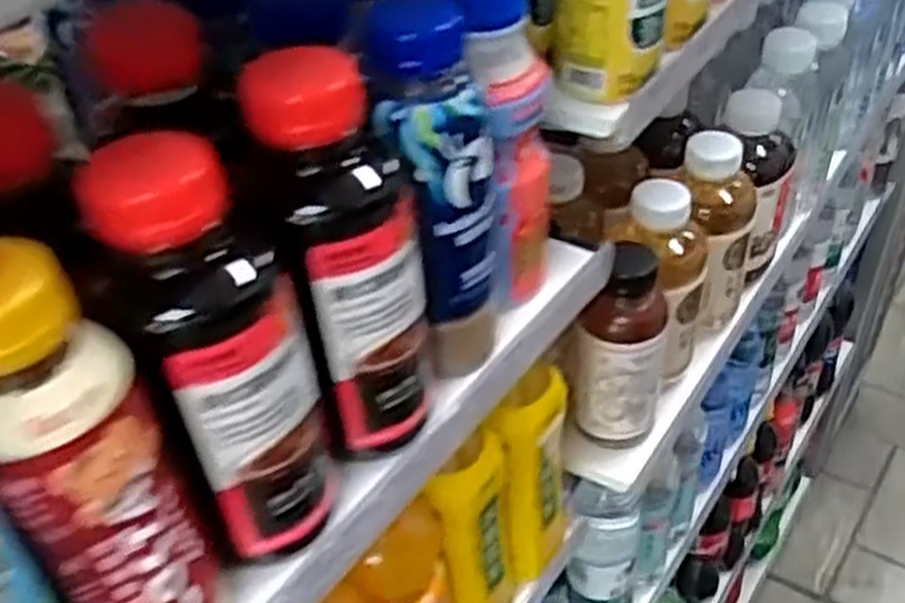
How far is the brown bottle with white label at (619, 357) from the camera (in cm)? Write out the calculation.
Endpoints: (627, 241), (610, 447)
Actual size ≈ 14.2 cm
Apparent size = √((627 − 610)² + (447 − 241)²) = 207 px
Focal length ≈ 950 px
Distance from the camera = focal length × actual size ÷ apparent size = 950 × 14.2 ÷ 207 = 65.2 cm
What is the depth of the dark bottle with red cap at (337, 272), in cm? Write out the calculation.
Endpoints: (282, 47), (415, 437)
Actual size ≈ 16.4 cm
Apparent size = √((415 − 282)² + (437 − 47)²) = 412 px
Distance from the camera = focal length × actual size ÷ apparent size = 950 × 16.4 ÷ 412 = 37.8 cm
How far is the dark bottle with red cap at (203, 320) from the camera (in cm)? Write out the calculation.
Endpoints: (110, 140), (312, 538)
Actual size ≈ 16.2 cm
Apparent size = √((312 − 110)² + (538 − 140)²) = 446 px
Distance from the camera = focal length × actual size ÷ apparent size = 950 × 16.2 ÷ 446 = 34.5 cm
